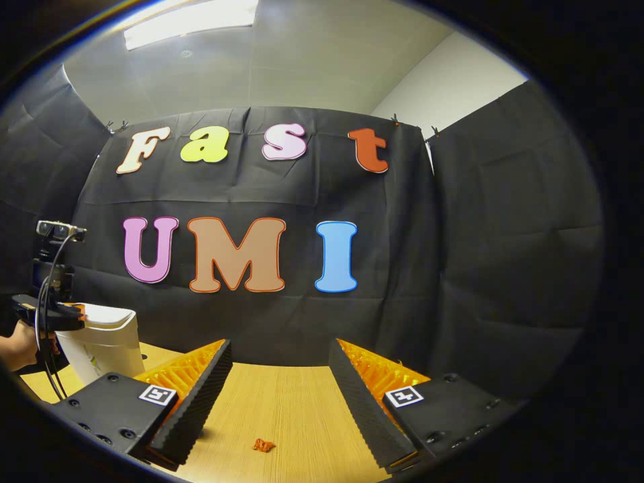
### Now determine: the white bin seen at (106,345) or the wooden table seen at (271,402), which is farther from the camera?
wooden table

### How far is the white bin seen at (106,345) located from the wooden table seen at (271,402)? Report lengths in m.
0.469

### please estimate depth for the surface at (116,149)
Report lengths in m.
0.734

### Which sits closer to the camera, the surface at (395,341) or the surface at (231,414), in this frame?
surface at (231,414)

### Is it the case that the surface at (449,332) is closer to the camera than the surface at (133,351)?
No

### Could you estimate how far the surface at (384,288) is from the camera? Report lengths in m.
0.799

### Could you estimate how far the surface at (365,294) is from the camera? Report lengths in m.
0.786

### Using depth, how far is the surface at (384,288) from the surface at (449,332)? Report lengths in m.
0.393

